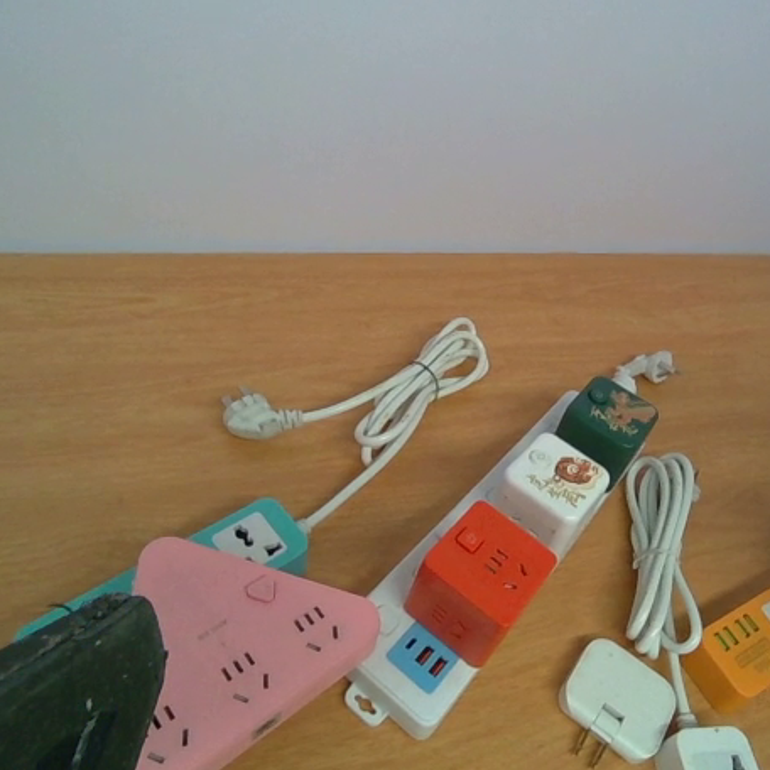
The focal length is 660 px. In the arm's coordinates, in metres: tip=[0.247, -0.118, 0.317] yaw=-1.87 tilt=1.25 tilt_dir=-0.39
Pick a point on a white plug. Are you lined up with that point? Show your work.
White plug: pixel (622, 704)
Where the gripper would land, going straight down: below the picture
Error right in the picture: about 0.171 m
Error up in the picture: about 0.109 m
Picture right, in the arm's axes = (cos(yaw), sin(yaw)) = (cos(-1.87), sin(-1.87)) = (-0.295, -0.956)
Picture up, in the arm's axes = (-sin(yaw), cos(yaw)) = (0.956, -0.295)
Move = error right * picture right + error up * picture up = 0.171 * (-0.295, -0.956) + 0.109 * (0.956, -0.295) = (0.054, -0.196) m
Goal = tip + move = (0.247, -0.118) + (0.054, -0.196) = (0.301, -0.314) m
Distance to move = sqrt(0.054^2 + (-0.196)^2) = 0.203 m
Lined up (within 0.02 m)? 0.203 >= 0.02, so no
